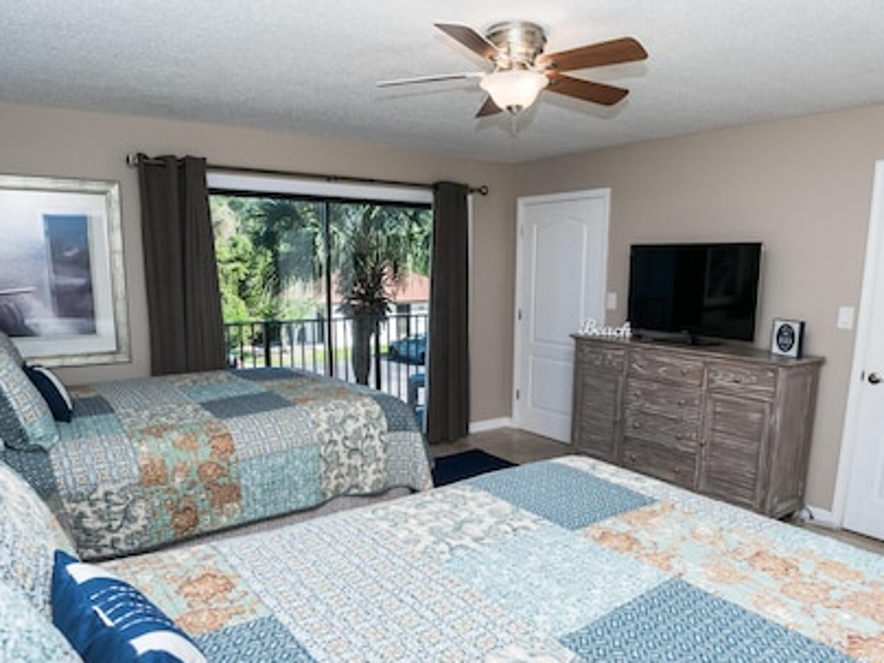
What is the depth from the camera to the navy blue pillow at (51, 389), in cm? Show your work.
Opposite edges: (33, 364), (70, 421)
True size parallel to the image plane ≈ 31.1 cm
Apparent size = √((70 − 33)² + (421 − 364)²) = 68 px
Focal length ≈ 650 px
Depth = focal length × true size ÷ apparent size = 650 × 31.1 ÷ 68 = 297.3 cm
